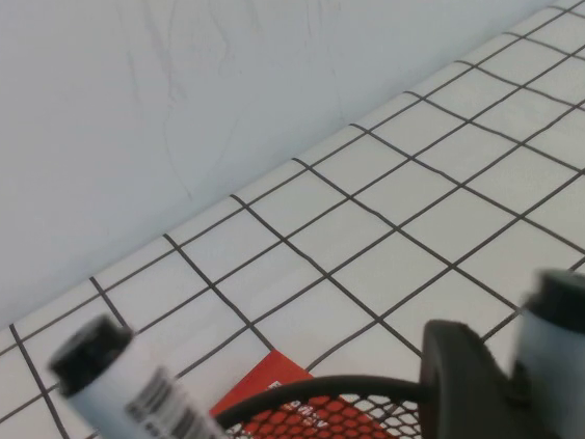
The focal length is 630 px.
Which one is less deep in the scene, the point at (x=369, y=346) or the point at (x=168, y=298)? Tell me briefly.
The nearer one is the point at (x=369, y=346).
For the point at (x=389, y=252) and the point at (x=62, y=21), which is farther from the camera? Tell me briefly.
Probably the point at (x=389, y=252).
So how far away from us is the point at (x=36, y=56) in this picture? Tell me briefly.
About 26.8cm from the camera.
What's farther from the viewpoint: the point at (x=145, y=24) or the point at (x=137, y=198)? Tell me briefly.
My answer is the point at (x=137, y=198).
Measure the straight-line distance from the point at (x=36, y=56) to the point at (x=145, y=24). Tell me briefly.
About 5.1cm.
